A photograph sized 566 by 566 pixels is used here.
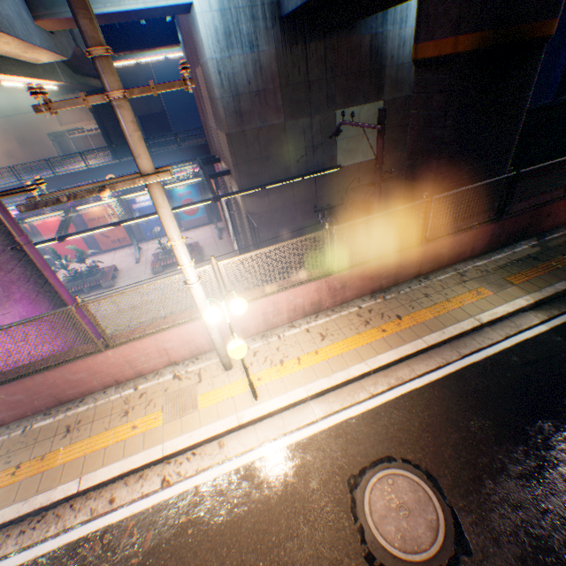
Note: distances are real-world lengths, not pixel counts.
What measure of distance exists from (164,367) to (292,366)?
115 inches

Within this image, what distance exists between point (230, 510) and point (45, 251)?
92.8 feet

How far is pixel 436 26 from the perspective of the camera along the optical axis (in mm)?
6652

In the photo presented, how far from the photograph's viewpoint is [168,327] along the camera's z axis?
19.4 feet

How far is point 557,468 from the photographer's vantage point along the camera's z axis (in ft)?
13.6

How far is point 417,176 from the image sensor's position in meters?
8.80

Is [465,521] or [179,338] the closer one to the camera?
[465,521]

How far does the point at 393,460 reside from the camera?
454 cm

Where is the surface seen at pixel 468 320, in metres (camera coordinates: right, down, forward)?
(4.14, 0.84, 6.32)

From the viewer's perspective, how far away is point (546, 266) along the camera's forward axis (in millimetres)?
7371

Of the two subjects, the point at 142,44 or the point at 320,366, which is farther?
the point at 142,44

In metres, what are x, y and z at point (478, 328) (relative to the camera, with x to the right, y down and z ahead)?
(4.33, 1.01, 6.28)

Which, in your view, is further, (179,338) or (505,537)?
(179,338)

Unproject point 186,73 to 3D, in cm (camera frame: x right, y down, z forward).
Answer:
(-116, -252, 340)

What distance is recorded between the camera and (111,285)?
21391mm

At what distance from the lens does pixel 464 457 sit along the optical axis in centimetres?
443

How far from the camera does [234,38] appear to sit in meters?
12.5

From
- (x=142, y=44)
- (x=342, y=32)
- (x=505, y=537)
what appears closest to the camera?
(x=505, y=537)

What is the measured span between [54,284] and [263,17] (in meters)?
13.8

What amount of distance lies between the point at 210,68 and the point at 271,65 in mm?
2847

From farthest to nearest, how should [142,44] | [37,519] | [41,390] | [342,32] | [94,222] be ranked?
[94,222], [142,44], [342,32], [41,390], [37,519]

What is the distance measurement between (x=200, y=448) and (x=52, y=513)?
244 centimetres

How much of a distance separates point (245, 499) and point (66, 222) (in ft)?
49.1
